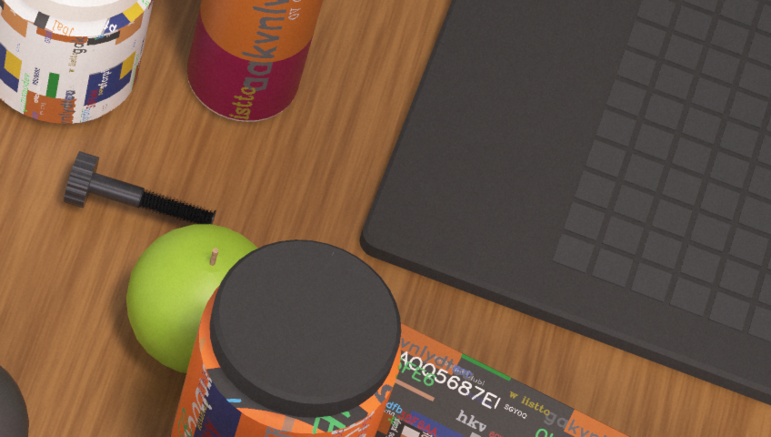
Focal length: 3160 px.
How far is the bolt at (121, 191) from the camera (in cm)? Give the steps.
Real size ~ 6.7 cm
Edge pixels: (70, 176), (213, 220)
Size in the image = sqrt((213 - 70)**2 + (220 - 176)**2) = 150 px
Depth = focal length * real size / size in the image = 3160 * 6.7 / 150 = 141.1 cm
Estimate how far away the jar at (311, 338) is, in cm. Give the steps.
Real size ~ 8.1 cm
Edge pixels: (195, 338), (400, 338)
Size in the image = 400 - 195 = 205 px
Depth = focal length * real size / size in the image = 3160 * 8.1 / 205 = 124.9 cm
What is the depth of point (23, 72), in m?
1.416
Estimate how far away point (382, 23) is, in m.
1.514
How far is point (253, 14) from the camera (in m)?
1.395
